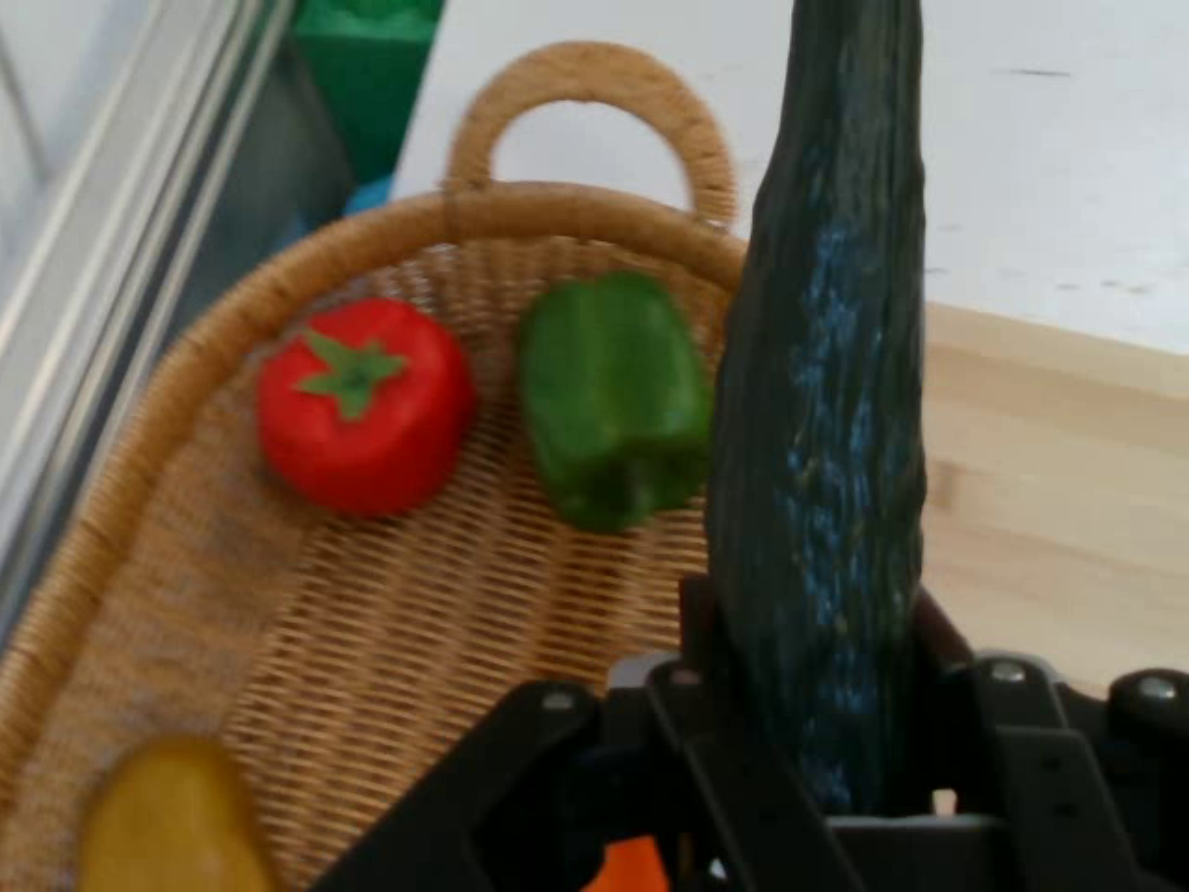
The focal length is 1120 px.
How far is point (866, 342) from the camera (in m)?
0.149
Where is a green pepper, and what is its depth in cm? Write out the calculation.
Location: (615, 402)
Opposite edges: (585, 280), (647, 517)
Apparent span = √((647 - 585)² + (517 - 280)²) = 245 px
Physical span ≈ 8.6 cm
Distance from the camera = focal length × physical span / apparent span = 1120 × 8.6 / 245 = 39.3 cm
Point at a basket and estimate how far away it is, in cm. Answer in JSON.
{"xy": [242, 616], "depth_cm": 41.4}
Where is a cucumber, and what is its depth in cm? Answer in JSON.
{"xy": [829, 428], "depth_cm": 14.9}
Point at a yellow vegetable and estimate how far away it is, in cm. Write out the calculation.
Location: (173, 818)
Opposite edges: (86, 814), (251, 814)
Apparent span = 251 - 86 = 165 px
Physical span ≈ 4.8 cm
Distance from the camera = focal length × physical span / apparent span = 1120 × 4.8 / 165 = 32.6 cm
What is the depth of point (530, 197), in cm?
41.0
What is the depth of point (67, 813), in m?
0.361
